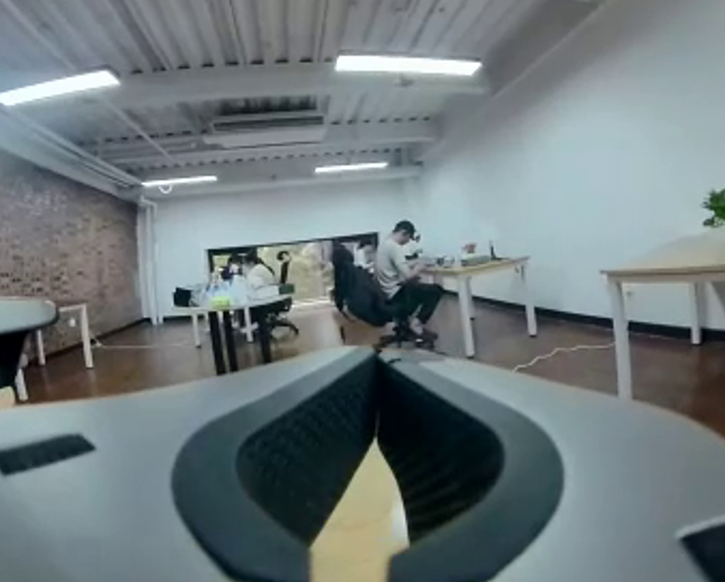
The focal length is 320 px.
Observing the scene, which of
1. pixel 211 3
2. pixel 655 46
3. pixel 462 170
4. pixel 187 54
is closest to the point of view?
pixel 655 46

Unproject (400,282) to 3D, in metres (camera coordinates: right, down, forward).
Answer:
(0.325, -0.068, 2.881)

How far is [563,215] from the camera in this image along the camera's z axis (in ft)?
8.675

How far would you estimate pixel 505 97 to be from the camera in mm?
2841

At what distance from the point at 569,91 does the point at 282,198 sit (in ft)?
14.718

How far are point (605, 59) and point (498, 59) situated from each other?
127.5 cm

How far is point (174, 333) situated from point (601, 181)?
215.79 inches

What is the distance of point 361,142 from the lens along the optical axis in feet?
14.196

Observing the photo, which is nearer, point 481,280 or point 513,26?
point 513,26

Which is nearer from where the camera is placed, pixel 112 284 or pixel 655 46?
pixel 655 46

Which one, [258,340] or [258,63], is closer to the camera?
[258,63]

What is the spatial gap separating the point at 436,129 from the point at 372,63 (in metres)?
2.924

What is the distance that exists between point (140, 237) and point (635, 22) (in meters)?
7.266

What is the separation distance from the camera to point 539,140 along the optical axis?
8.575 ft

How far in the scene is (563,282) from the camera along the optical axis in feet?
9.444

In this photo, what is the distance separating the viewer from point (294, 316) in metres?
5.444

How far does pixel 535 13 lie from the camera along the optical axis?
6.402 feet

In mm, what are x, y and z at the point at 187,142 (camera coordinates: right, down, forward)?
(-2408, -1863, 3798)

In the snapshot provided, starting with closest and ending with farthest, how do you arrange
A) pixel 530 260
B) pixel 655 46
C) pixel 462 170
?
pixel 655 46
pixel 530 260
pixel 462 170

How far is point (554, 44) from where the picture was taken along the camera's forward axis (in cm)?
192.6

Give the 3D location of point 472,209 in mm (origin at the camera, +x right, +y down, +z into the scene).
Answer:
(1466, -1026, 4083)

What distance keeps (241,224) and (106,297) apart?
8.010 feet

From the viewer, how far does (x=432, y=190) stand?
506.1 cm
